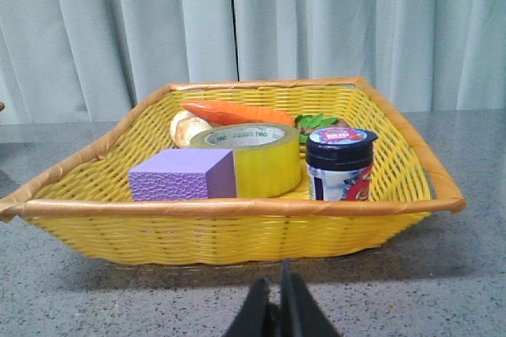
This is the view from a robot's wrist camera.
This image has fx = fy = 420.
1. If the purple block at (177, 173) should be pushed away from the yellow tape roll at (266, 148), do the fingers go on its right or left side in the camera image? Return JSON.
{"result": "right"}
2. Suppose scene points in front of the lens get negative z values. Which object's z is the maximum of the two, the purple block at (177, 173) or the carrot at (220, 112)? Return JSON.
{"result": "the purple block"}
